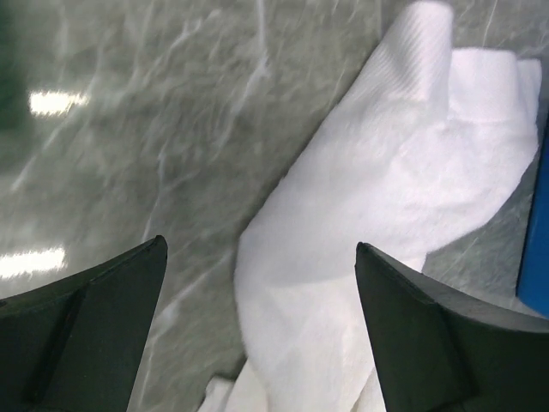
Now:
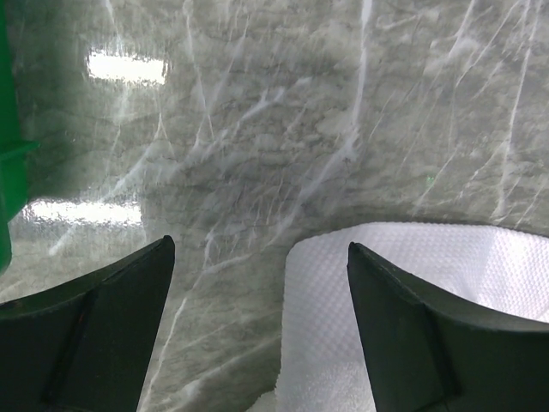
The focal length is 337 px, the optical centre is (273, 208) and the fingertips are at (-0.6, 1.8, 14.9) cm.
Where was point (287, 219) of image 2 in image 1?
[224, 134]
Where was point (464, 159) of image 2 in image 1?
[353, 72]
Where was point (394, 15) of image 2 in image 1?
out of view
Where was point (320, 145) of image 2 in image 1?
[239, 67]
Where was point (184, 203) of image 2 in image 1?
[133, 128]
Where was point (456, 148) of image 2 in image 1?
[345, 64]
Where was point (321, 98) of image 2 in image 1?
[232, 27]
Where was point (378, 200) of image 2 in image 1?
[295, 111]
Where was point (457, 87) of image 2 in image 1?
[334, 14]
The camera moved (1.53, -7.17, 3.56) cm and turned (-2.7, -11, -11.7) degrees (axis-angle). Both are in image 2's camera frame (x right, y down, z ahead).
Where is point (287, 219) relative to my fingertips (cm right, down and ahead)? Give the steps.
Match in image 1: (224, 134)
Lens distortion: small
Without the rotation = (224, 134) rotated by (2.7, 11, 11.7) degrees = (306, 116)
Disparity in y = 116 − 219 = -103 px
Pixels from centre = 116 − 208 = -92 px
Depth = (focal length × move down − pixels from centre × move ahead) / disparity = (337 × (-7.17) − (-92) × 3.56) / (-103) = (-2416.29 − (-327.52)) / (-103) = -2088.77 / (-103) = 20.3 cm
Right of the camera = (x − centre x) × depth / focal length = (287 − 273) × 20.3 / 337 = 0.8 cm
Down from the camera = (y − centre y) × depth / focal length = (219 − 208) × 20.3 / 337 = 0.7 cm
Offset = (right, down, depth) − fingertips = (0.8, 0.7, 20.3) − (-0.6, 1.8, 14.9) = (1.4, -1.1, 5.4) cm
If I closed now, would that point be between the fingertips? no
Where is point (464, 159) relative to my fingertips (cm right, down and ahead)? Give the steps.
Match in image 1: (353, 72)
Lens distortion: small
Without the rotation = (353, 72) rotated by (2.7, 11, 11.7) degrees = (459, 70)
Disparity in y = 70 − 159 = -89 px
Pixels from centre = 70 − 208 = -138 px
Depth = (focal length × move down − pixels from centre × move ahead) / disparity = (337 × (-7.17) − (-138) × 3.56) / (-89) = (-2416.29 − (-491.28)) / (-89) = -1925.01 / (-89) = 21.6 cm
Right of the camera ≈ 12.4 cm
Down from the camera ≈ -3.2 cm
Offset = (right, down, depth) − fingertips = (12.4, -3.2, 21.6) − (-0.6, 1.8, 14.9) = (13.0, -5.0, 6.7) cm
If I closed now, would that point be between the fingertips? no
